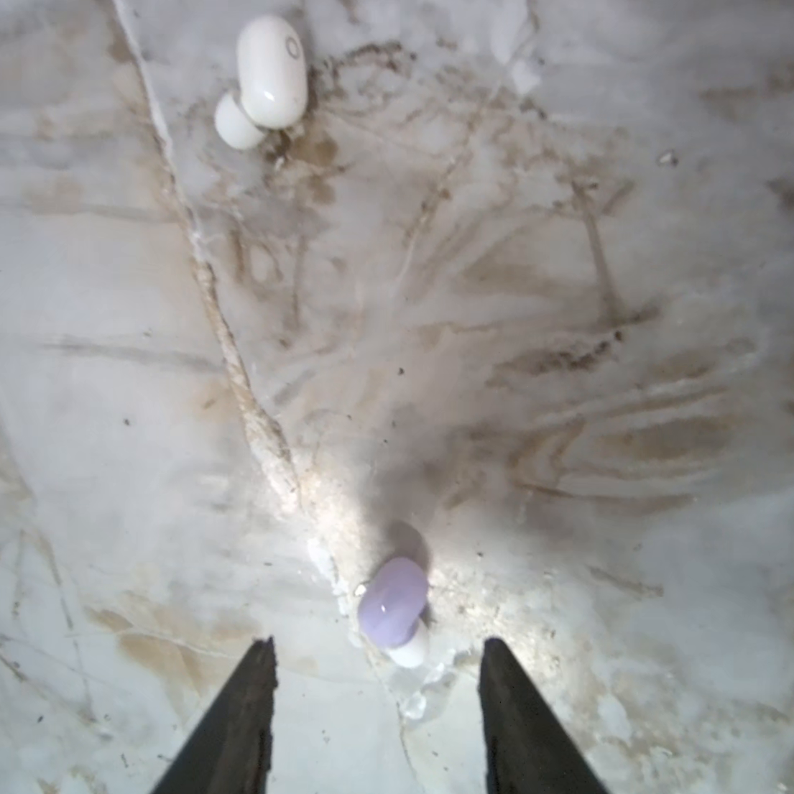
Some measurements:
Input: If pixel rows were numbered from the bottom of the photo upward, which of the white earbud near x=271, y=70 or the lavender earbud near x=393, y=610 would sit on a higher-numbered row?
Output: The white earbud
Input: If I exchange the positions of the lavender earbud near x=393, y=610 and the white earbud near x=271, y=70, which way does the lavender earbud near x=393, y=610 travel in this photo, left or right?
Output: Left
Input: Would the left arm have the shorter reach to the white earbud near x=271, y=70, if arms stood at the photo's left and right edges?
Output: Yes
